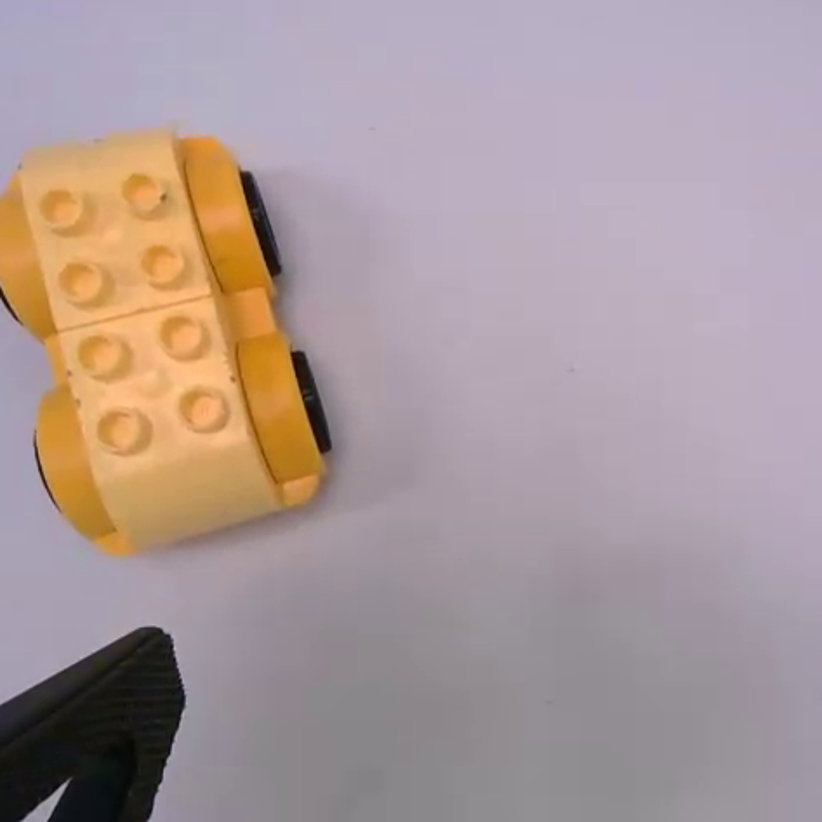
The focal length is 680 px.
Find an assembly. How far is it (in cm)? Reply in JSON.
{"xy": [159, 336], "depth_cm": 13.7}
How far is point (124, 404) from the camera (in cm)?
13.7
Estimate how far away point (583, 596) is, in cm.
18.9
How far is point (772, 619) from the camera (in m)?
0.198
